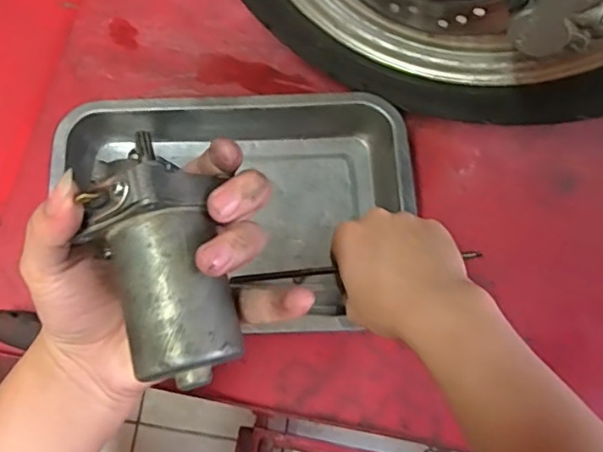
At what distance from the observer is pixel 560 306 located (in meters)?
0.536

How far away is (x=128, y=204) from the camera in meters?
0.237

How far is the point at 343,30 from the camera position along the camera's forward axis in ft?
1.628

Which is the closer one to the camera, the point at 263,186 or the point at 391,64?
the point at 263,186

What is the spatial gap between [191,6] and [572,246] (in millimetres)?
447

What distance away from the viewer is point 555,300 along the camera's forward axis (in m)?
0.537

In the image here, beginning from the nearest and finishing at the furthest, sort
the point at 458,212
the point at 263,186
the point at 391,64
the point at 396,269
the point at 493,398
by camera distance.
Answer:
the point at 263,186 < the point at 493,398 < the point at 396,269 < the point at 391,64 < the point at 458,212

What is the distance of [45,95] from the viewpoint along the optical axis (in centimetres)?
54.1

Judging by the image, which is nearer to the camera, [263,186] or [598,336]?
[263,186]

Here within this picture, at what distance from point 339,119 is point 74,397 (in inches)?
13.33

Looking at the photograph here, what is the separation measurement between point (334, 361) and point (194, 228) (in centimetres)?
28.4

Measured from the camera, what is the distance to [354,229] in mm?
427

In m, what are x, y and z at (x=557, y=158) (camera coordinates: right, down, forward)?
(0.241, -0.065, 0.569)

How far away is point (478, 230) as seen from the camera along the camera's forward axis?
0.556 metres

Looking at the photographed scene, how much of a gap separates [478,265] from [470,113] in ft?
0.455

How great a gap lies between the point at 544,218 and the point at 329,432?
1.367 feet

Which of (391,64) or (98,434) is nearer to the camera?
(98,434)

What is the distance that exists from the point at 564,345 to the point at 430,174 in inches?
7.40

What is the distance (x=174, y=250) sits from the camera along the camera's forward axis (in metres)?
0.243

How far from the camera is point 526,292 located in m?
0.540

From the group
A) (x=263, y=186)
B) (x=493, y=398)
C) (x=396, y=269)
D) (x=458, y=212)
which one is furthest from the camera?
(x=458, y=212)

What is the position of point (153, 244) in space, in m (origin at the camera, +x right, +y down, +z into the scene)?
(-0.064, 0.008, 0.242)

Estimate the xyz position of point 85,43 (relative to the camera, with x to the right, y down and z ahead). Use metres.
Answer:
(-0.221, -0.186, 0.564)
